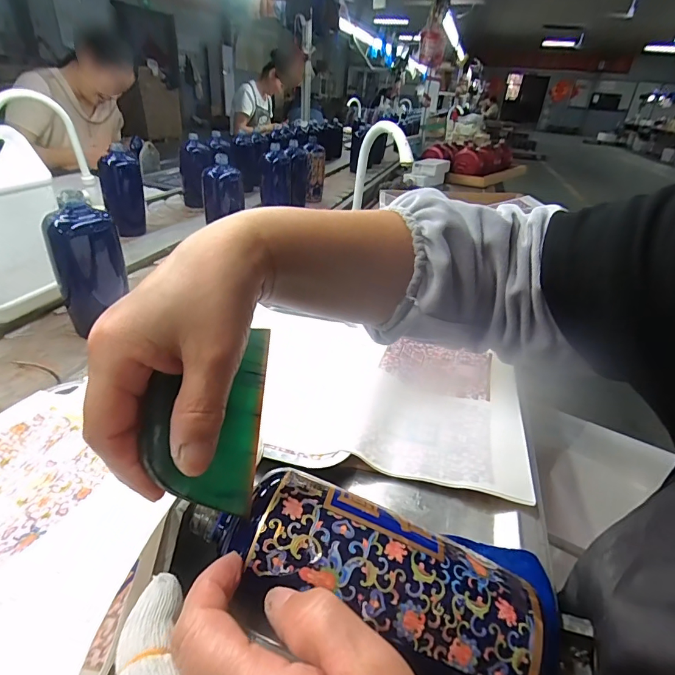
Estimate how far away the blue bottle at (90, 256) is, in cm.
57.1
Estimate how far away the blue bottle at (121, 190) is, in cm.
95.7
